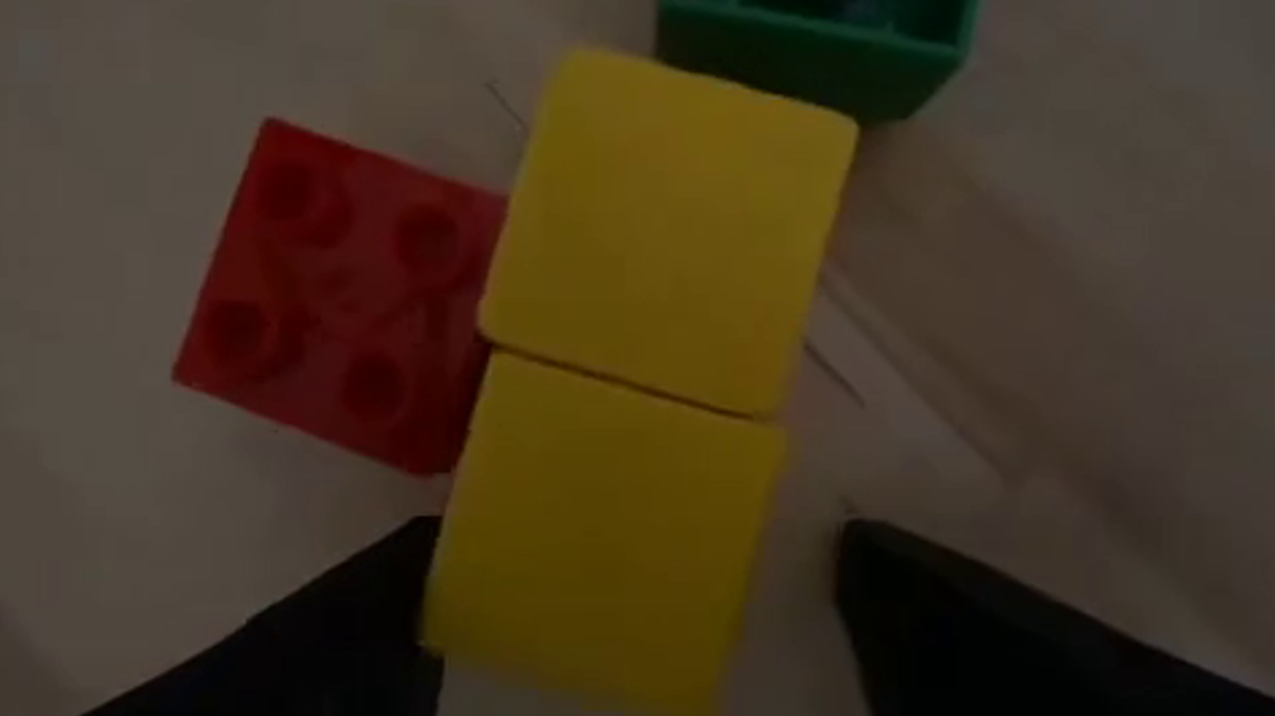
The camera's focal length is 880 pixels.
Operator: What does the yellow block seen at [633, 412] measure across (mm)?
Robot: 28 mm
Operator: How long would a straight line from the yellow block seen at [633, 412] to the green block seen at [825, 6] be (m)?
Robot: 0.048 m
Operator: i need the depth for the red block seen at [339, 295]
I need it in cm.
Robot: 9.1 cm
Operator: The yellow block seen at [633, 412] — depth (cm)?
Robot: 7.9 cm
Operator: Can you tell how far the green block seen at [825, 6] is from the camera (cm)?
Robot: 9.0 cm
